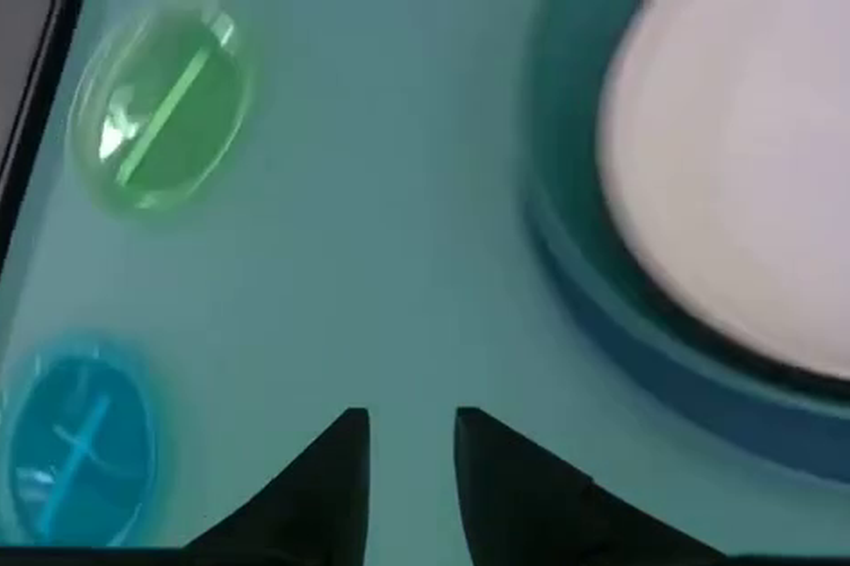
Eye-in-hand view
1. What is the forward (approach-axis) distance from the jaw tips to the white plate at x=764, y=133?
~137 mm
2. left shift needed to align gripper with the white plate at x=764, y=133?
No
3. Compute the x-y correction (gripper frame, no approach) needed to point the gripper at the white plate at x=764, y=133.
Right 146 mm, up 51 mm
